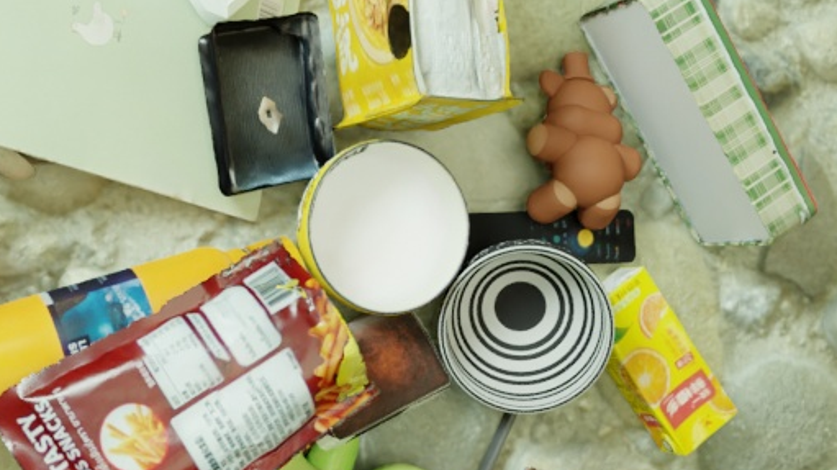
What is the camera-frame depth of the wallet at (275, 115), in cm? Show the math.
Opposite edges: (255, 20), (277, 187)
Actual span across the view ≈ 11.3 cm
Apparent span = √((277 - 255)² + (187 - 20)²) = 168 px
Focal length ≈ 1500 px
Distance from the camera = focal length · actual span / apparent span = 1500 · 11.3 / 168 = 100.9 cm
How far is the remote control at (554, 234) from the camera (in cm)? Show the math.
Opposite edges: (468, 237), (635, 237)
Actual span across the view ≈ 12.1 cm
Apparent span = 635 - 468 = 167 px
Distance from the camera = focal length · actual span / apparent span = 1500 · 12.1 / 167 = 108.7 cm
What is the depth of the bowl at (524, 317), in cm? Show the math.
Opposite edges: (437, 327), (614, 327)
Actual span across the view ≈ 12.4 cm
Apparent span = 614 - 437 = 177 px
Distance from the camera = focal length · actual span / apparent span = 1500 · 12.4 / 177 = 105.1 cm
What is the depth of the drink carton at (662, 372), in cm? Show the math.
Opposite edges: (603, 280), (706, 440)
Actual span across the view ≈ 14.0 cm
Apparent span = √((706 - 603)² + (440 - 280)²) = 190 px
Distance from the camera = focal length · actual span / apparent span = 1500 · 14.0 / 190 = 110.5 cm
